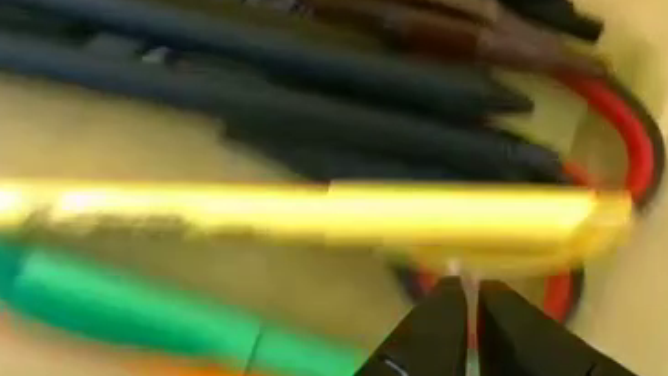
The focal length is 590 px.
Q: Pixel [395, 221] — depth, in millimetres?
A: About 113 millimetres.
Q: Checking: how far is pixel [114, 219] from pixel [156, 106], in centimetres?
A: About 2.5 centimetres.
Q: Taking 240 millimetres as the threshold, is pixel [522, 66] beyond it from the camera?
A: Nope.
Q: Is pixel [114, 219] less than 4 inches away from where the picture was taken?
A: Nope.
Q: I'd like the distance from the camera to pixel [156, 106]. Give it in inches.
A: About 5.1 inches.
